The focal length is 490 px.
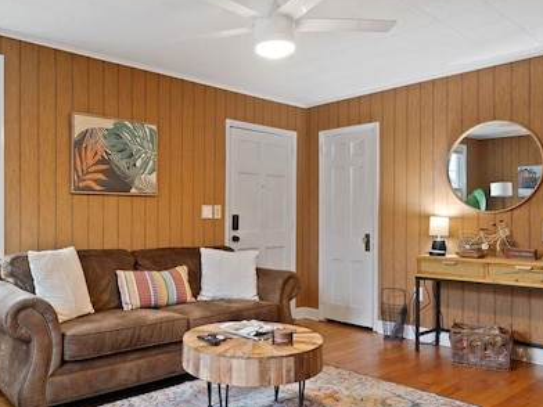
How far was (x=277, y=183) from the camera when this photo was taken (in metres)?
5.63

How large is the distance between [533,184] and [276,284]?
7.50 ft

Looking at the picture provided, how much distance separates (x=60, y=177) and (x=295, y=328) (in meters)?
2.19

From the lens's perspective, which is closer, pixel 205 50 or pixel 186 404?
pixel 186 404

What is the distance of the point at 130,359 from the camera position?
3056mm

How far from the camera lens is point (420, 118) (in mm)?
4982

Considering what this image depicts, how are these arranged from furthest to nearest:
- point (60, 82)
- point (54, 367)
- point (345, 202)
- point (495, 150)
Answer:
point (345, 202)
point (495, 150)
point (60, 82)
point (54, 367)

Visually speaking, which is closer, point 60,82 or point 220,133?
point 60,82

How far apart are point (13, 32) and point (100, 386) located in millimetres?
2605

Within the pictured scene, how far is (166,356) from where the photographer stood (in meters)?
3.24

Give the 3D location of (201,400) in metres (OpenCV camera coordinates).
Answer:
(-0.45, 1.26, 3.01)

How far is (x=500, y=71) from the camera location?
14.7 ft

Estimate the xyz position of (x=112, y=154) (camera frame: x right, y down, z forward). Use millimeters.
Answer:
(-1354, -417, 4101)

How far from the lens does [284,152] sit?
572cm

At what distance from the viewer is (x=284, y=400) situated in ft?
10.00

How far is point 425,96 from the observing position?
4.95 metres

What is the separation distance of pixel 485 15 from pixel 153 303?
3099 mm

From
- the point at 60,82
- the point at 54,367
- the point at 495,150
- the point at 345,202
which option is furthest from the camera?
the point at 345,202

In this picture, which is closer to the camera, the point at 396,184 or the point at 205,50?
the point at 205,50

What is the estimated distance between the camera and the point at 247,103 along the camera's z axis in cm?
532

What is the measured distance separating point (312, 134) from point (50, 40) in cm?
312

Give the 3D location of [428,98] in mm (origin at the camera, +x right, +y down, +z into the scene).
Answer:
(1492, -994, 4927)

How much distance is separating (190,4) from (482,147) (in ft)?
9.43
